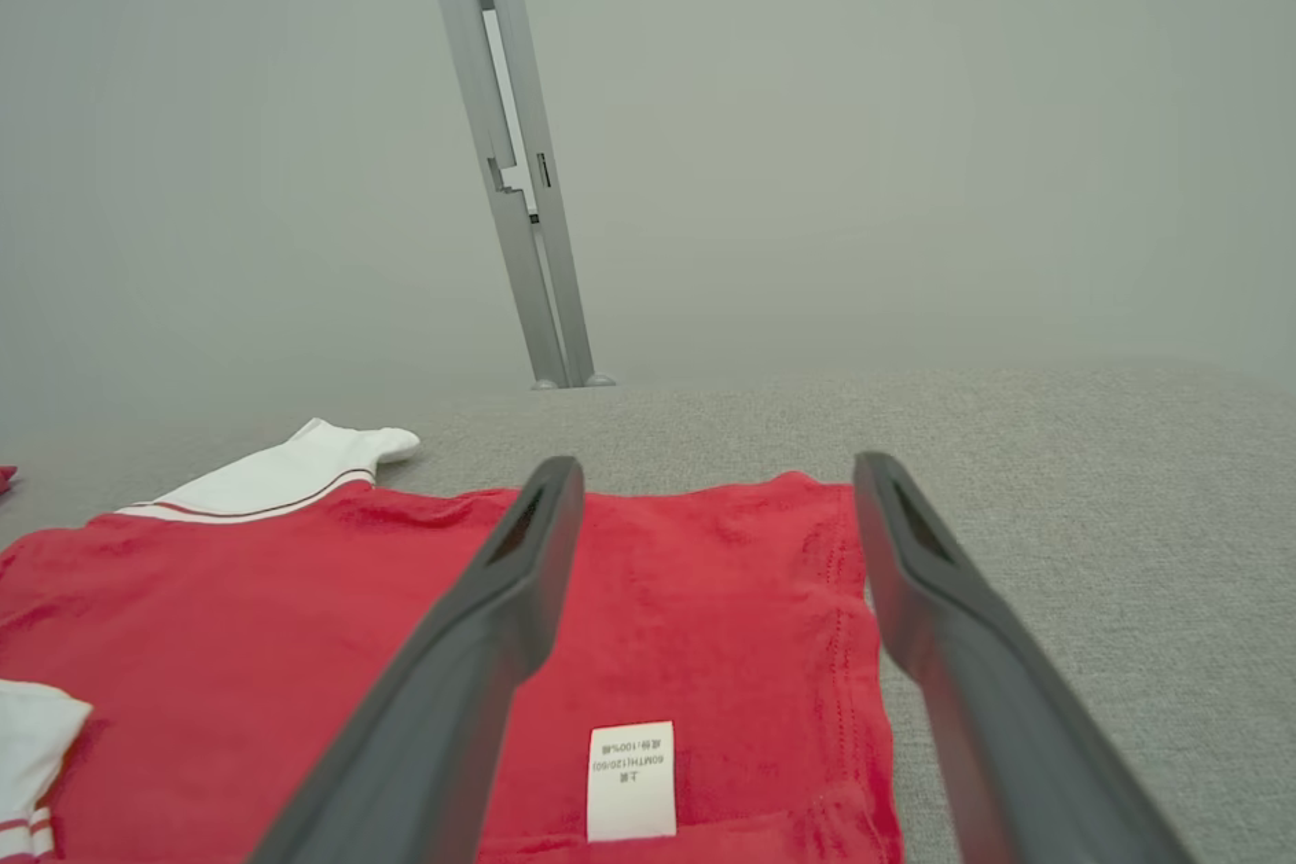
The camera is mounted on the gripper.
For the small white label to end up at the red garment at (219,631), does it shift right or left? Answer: Left.
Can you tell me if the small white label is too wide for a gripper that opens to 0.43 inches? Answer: Yes.
